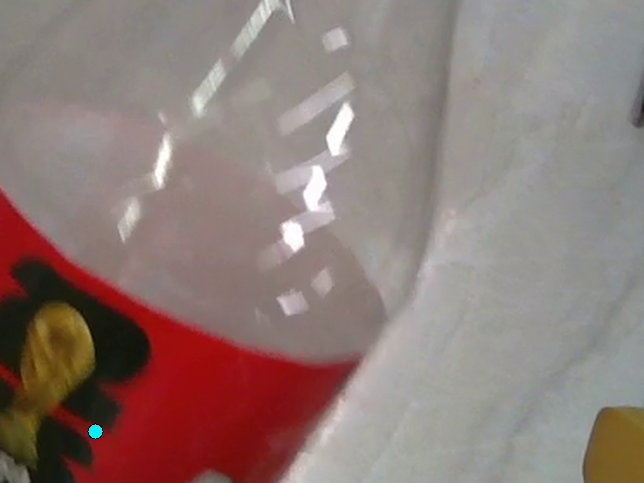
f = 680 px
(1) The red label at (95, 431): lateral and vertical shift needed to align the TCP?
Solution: 0.7 inches left; 0.5 inches up
